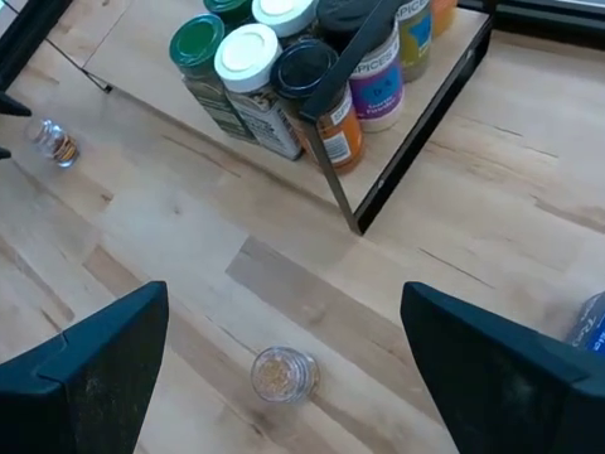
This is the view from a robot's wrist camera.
From the camera's view, to which side is the green-lidded jar at pixel (197, 38) displaced from the gripper, left or right?
Options: right | left
-> left
To drag the green-lidded jar at pixel (197, 38) toward the centre of the photo, which way should it be pulled, right or left?
Options: left | right
-> right
Reading the picture downward from its upper edge, which comes last, the green-lidded jar at pixel (197, 38) or the small spice jar at pixel (284, 367)?
Options: the green-lidded jar | the small spice jar
-> the small spice jar
